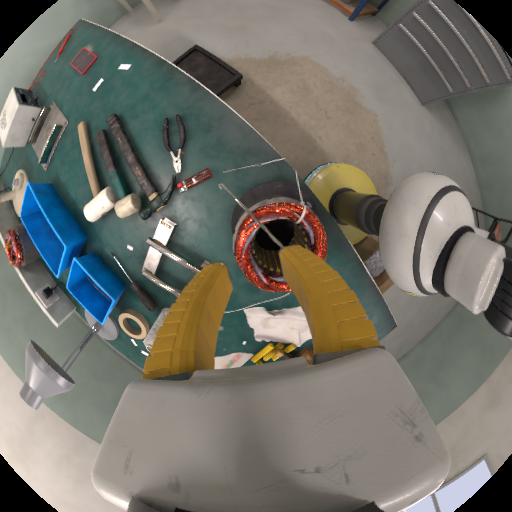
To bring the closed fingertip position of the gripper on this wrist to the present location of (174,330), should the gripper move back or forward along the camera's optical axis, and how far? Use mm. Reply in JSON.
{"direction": "back", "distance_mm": 83}

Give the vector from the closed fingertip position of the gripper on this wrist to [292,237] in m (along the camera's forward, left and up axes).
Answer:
(0.272, -0.084, 0.055)

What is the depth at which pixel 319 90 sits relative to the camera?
2.920ft

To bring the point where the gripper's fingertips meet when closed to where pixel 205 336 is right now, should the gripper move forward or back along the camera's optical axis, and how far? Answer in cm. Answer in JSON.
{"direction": "back", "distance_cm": 7.2}

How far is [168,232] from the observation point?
0.422 metres

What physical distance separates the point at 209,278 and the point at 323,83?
4.726ft

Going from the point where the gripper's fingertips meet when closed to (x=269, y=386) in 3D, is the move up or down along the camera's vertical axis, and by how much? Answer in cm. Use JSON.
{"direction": "down", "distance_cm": 1.9}

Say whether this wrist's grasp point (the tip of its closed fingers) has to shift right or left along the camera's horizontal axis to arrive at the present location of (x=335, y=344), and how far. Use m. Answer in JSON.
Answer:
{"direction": "right", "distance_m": 0.028}

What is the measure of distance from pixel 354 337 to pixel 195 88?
0.529 metres

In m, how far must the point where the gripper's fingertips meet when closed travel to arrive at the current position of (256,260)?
0.160

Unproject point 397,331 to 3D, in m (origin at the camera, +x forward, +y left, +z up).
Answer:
(1.614, -1.536, -0.819)

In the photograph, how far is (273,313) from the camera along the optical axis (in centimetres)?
52.2

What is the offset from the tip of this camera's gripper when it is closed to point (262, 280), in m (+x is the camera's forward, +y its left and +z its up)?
(0.136, -0.011, -0.026)

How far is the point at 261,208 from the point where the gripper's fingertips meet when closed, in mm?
126

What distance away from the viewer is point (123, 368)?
160.4 cm

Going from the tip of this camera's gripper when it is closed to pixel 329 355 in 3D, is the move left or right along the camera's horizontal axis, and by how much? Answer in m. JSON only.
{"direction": "right", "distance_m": 0.024}

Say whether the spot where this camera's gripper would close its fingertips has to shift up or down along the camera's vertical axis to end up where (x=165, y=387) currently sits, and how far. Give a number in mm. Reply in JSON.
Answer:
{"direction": "down", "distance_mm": 25}

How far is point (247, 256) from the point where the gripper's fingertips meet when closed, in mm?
119

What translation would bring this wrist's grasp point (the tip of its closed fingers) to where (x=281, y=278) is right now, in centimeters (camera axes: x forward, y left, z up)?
(14.3, -4.2, -2.4)

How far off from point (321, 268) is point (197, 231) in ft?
1.269
